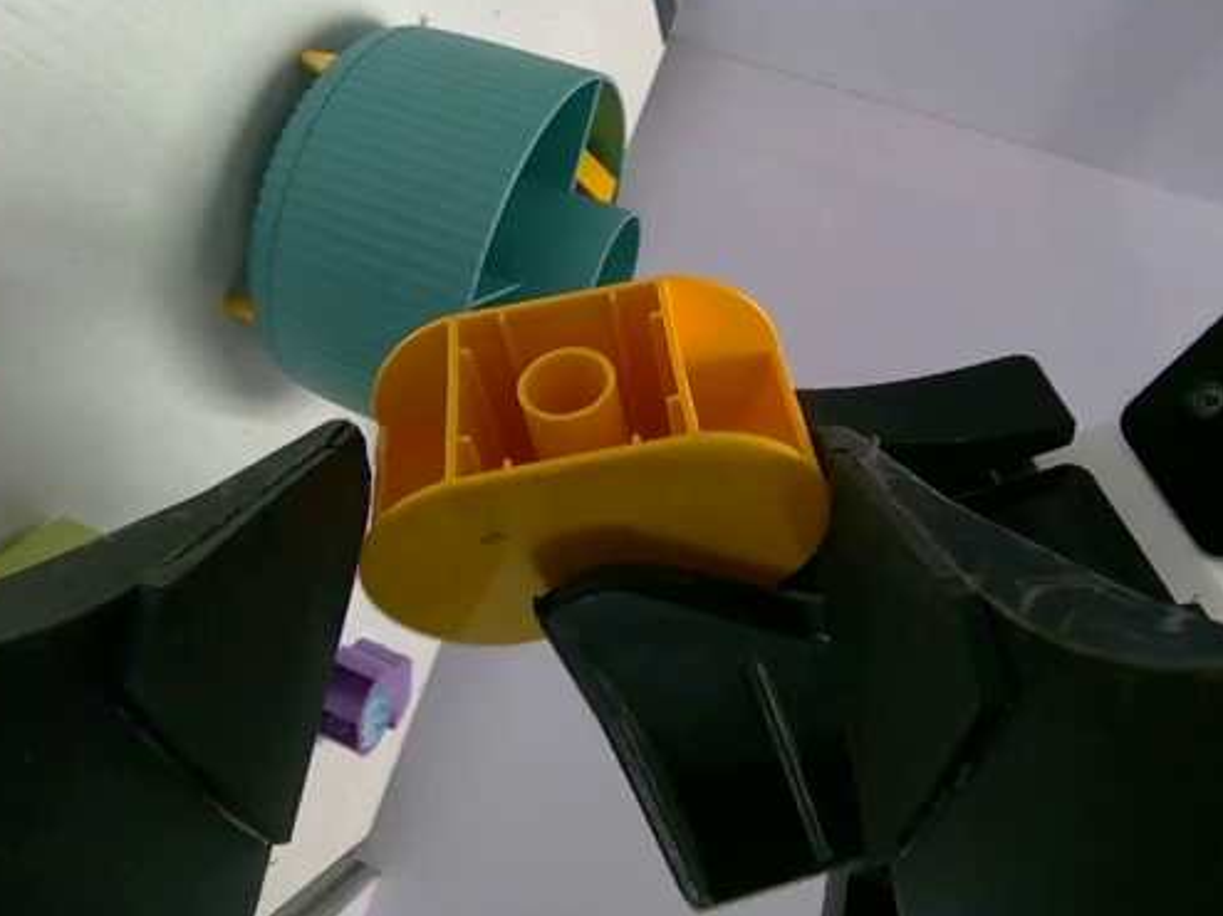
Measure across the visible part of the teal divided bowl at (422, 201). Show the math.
Physical size ≈ 15.0 cm
Edge pixels: (247, 285), (618, 96)
Size in the image = √((618 − 247)² + (285 − 96)²) = 416 px
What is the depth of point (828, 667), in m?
0.142
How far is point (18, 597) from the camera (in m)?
0.080
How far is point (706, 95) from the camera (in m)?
0.852
